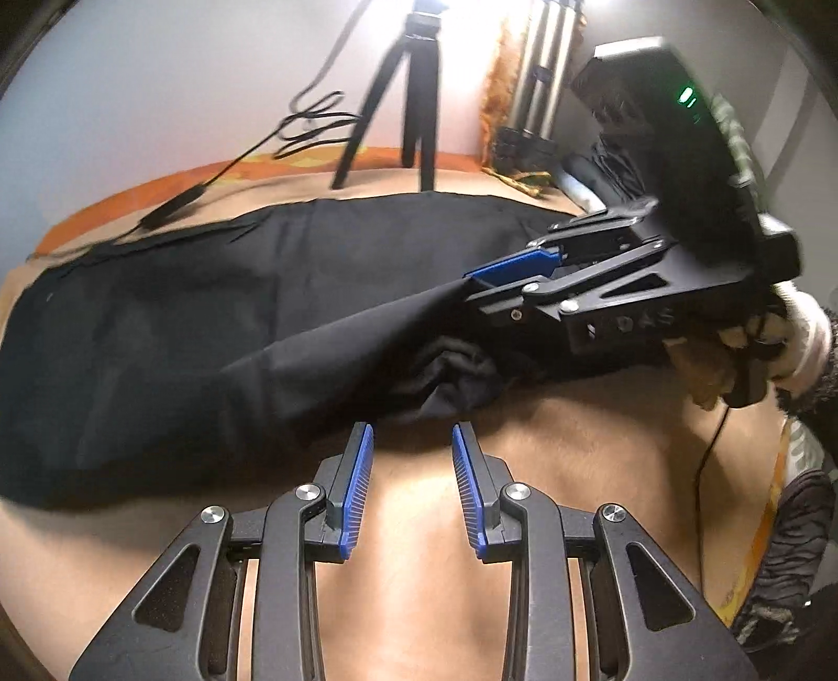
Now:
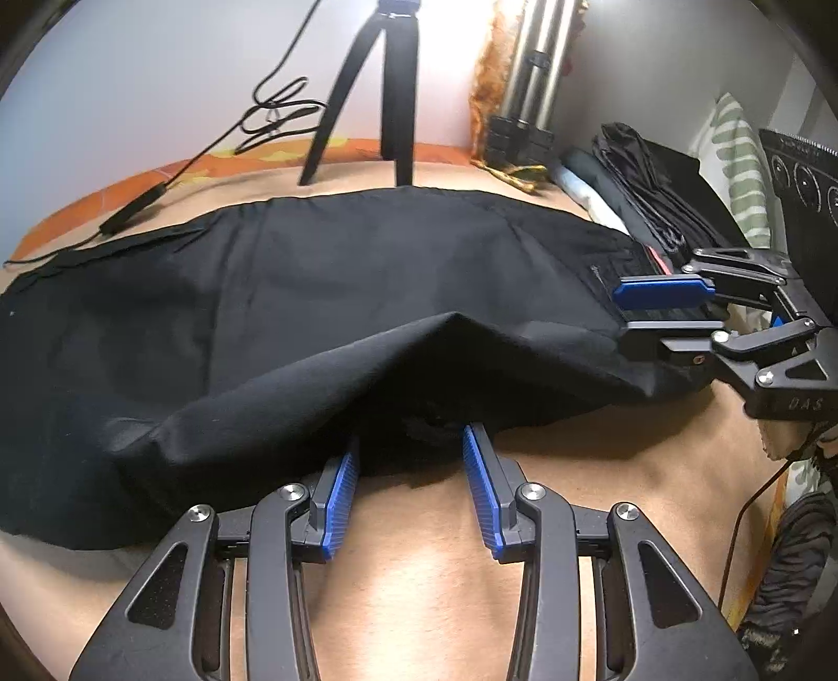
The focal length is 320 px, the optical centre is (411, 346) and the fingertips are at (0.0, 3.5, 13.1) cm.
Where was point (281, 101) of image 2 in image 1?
[318, 112]
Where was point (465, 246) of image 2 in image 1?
[484, 242]
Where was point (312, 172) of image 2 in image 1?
[343, 177]
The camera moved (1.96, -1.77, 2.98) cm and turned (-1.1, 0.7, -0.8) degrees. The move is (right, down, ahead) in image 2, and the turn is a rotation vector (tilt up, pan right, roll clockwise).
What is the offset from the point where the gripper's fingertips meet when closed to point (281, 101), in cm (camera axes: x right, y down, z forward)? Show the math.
In image 1: (318, 112)
Lens distortion: too large to triangulate
Estimated depth ≈ 16.9 cm
Right of the camera ≈ -9.6 cm
Down from the camera ≈ -18.0 cm
From the fingertips = (right, down, depth) - fingertips = (-9.6, -18.0, 16.9) - (0.0, 3.5, 13.1) = (-9.6, -21.5, 3.8) cm
Between the fingers? no
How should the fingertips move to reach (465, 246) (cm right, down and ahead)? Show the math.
In image 1: (484, 242)
Lens distortion: too large to triangulate
Estimated depth ≈ 20.7 cm
Right of the camera ≈ 3.6 cm
Down from the camera ≈ -6.8 cm
From the fingertips = (right, down, depth) - fingertips = (3.6, -6.8, 20.7) - (0.0, 3.5, 13.1) = (3.6, -10.3, 7.6) cm
Between the fingers? no
